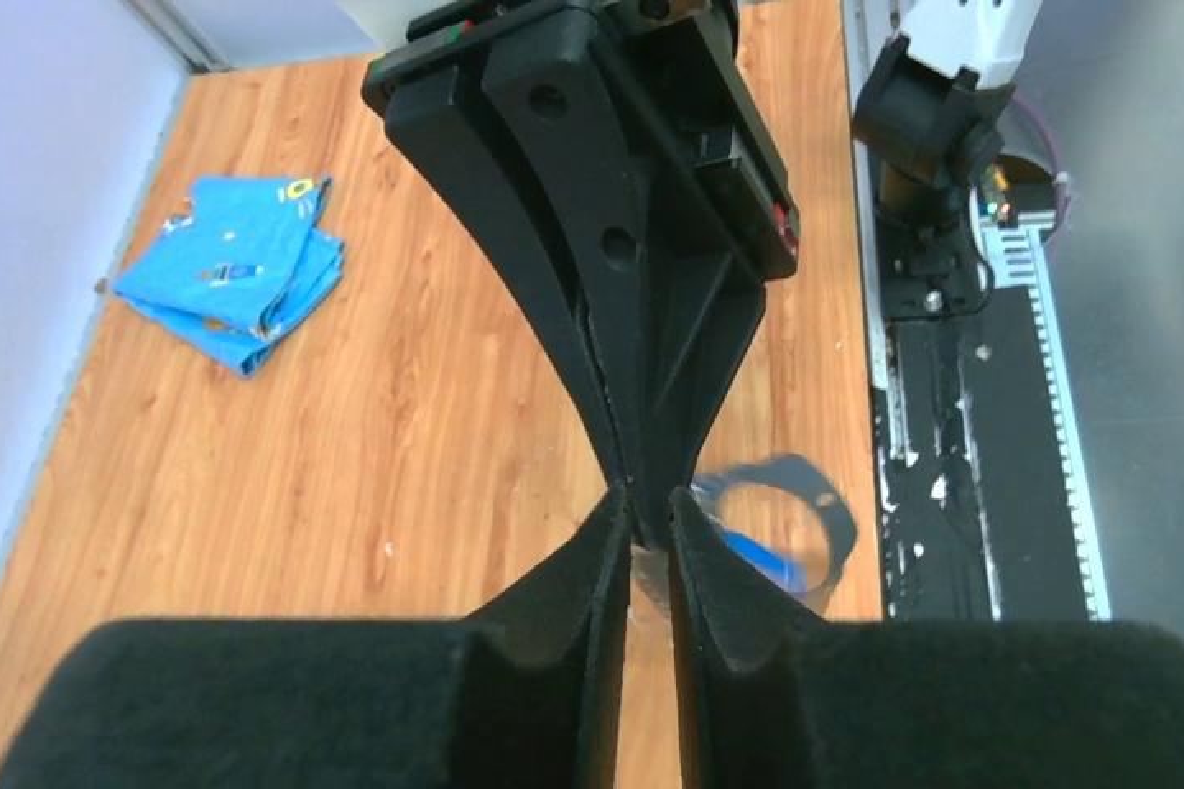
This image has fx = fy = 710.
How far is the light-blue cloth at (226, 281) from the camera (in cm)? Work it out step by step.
Real span ≈ 18.6 cm
Edge pixels: (182, 338), (308, 180)
Span in the image = sqrt((308 - 182)^2 + (338 - 180)^2) = 202 px
Depth = focal length * real span / span in the image = 710 * 18.6 / 202 = 65.4 cm
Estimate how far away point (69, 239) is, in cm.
67.9
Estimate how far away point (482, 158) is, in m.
0.147
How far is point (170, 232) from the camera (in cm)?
67.3
